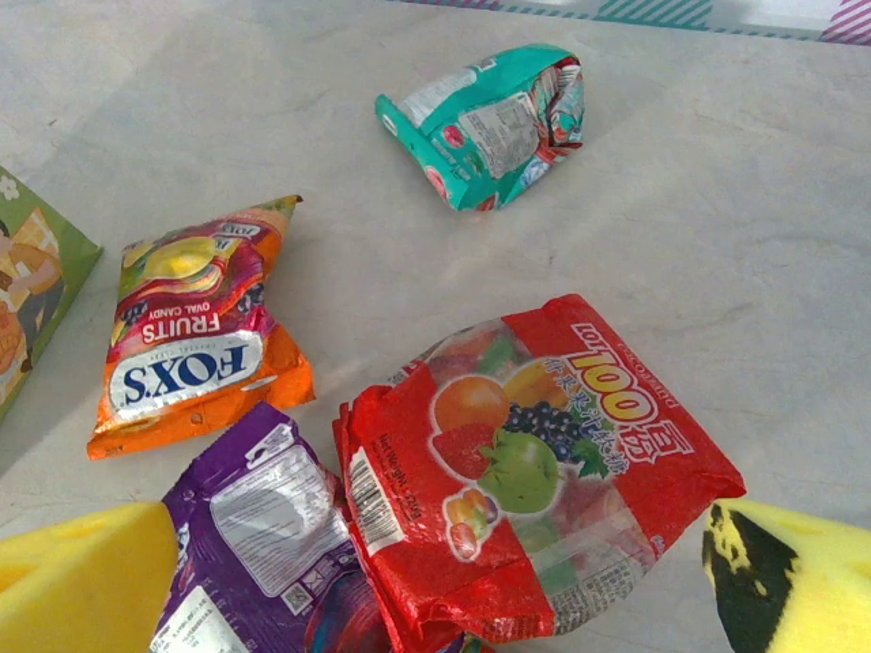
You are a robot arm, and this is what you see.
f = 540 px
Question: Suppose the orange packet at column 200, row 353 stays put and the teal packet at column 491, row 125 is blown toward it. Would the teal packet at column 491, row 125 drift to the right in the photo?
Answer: no

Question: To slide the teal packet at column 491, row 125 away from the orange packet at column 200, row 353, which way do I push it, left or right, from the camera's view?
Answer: right

